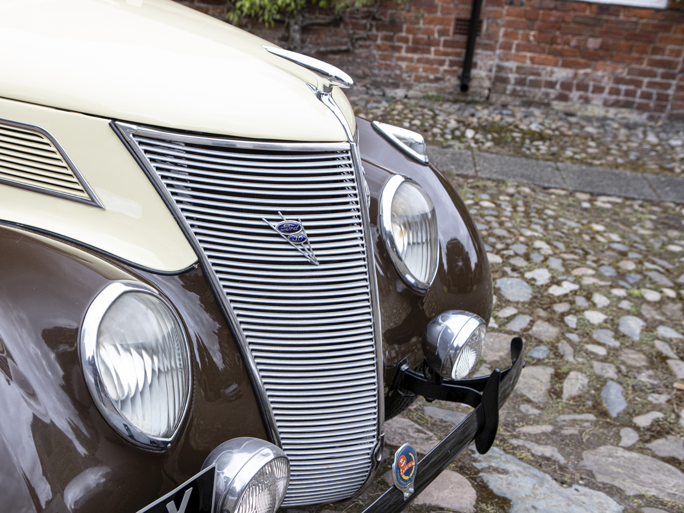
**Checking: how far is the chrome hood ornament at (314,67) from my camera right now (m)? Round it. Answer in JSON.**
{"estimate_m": 1.64}

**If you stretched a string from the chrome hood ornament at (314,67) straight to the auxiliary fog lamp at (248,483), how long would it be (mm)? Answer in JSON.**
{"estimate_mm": 795}

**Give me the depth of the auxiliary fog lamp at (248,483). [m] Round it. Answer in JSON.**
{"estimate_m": 1.24}

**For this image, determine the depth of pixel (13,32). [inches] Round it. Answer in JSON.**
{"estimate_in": 57}

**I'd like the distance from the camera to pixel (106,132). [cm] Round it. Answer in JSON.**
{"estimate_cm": 136}

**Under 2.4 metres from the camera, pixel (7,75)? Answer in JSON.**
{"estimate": true}

